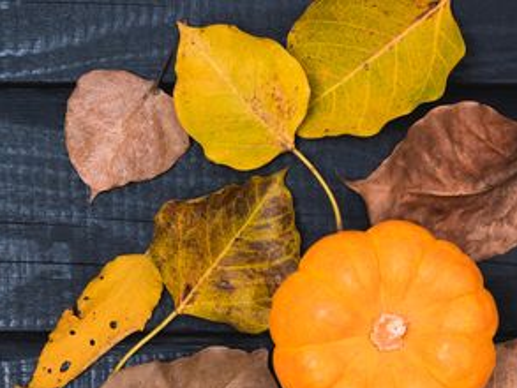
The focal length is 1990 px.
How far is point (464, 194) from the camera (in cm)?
74.1
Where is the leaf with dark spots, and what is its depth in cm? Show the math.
Pixel: (228, 251)
Endpoints: (175, 311), (286, 187)
Size in pixels = sqrt((286 - 175)**2 + (311 - 187)**2) = 166 px
Real size ~ 6.2 cm
Distance = focal length * real size / size in pixels = 1990 * 6.2 / 166 = 74.3 cm
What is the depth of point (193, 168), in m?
0.759
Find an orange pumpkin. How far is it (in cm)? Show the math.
Pixel: (383, 334)
Endpoints: (276, 350), (496, 316)
Size in pixels = sqrt((496 - 276)**2 + (350 - 316)**2) = 223 px
Real size ~ 8.1 cm
Distance = focal length * real size / size in pixels = 1990 * 8.1 / 223 = 72.3 cm
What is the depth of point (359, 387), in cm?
72.2
